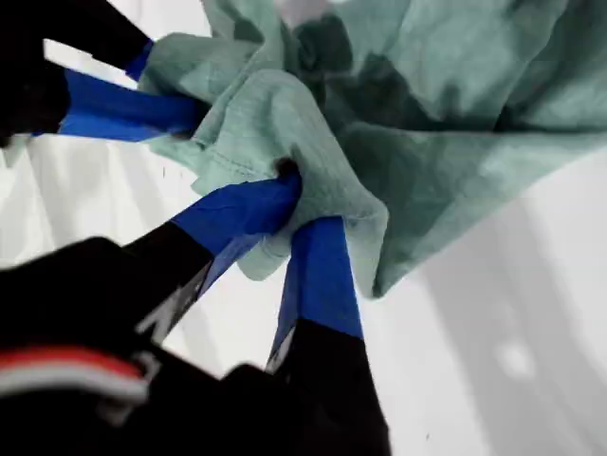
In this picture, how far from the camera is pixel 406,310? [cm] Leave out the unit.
27.2

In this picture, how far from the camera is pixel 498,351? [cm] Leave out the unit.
24.1

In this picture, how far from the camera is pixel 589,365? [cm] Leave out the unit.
21.6

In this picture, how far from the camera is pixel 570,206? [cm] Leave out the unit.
21.3

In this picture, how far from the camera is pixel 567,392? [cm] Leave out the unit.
22.3

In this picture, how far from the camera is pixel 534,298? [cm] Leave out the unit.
22.7

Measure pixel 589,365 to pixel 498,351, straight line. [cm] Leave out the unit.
4.0

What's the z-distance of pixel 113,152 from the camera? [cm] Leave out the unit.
50.8

